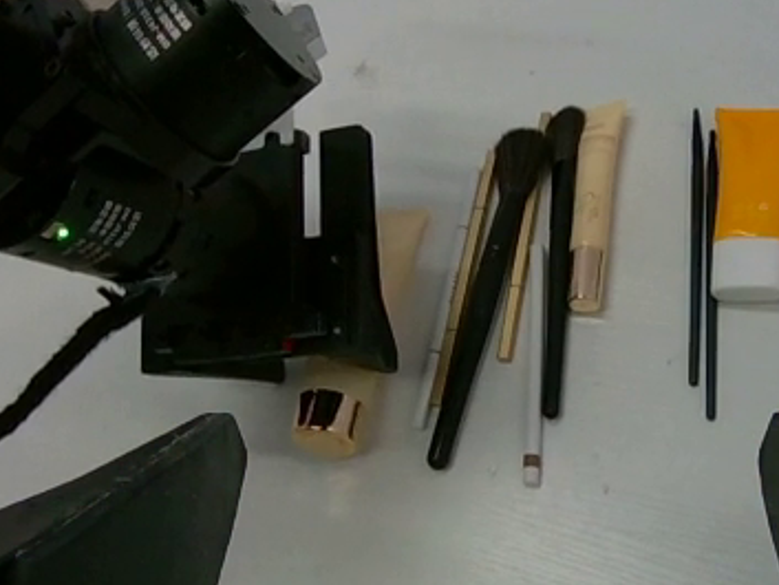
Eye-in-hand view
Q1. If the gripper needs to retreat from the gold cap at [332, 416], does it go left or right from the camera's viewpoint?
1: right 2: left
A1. 1

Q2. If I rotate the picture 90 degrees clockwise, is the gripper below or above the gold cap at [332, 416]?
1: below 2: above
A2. 1

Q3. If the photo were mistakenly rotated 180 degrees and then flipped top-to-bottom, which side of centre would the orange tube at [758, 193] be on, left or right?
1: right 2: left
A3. 2

